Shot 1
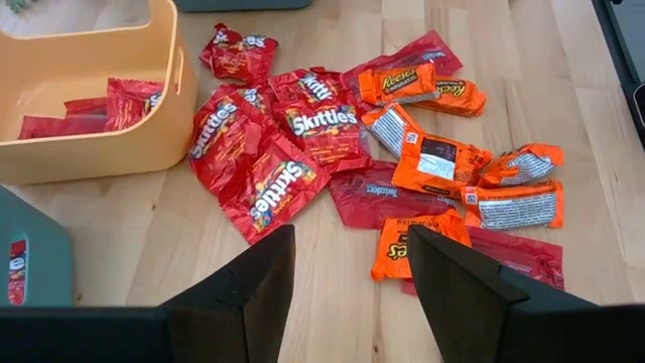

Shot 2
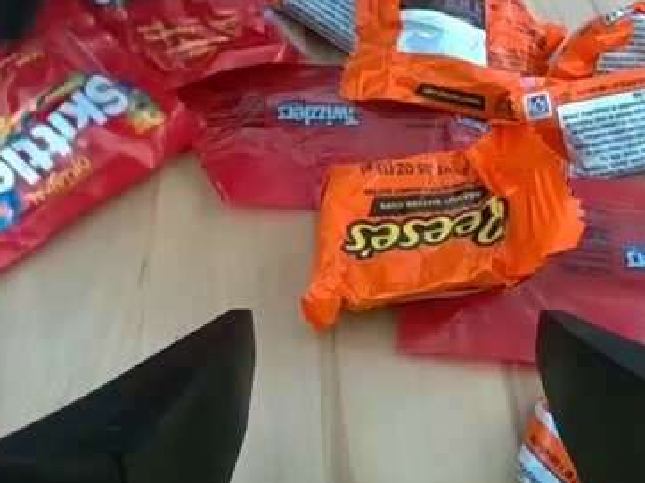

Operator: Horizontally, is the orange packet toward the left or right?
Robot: right
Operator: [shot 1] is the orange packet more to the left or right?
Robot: right
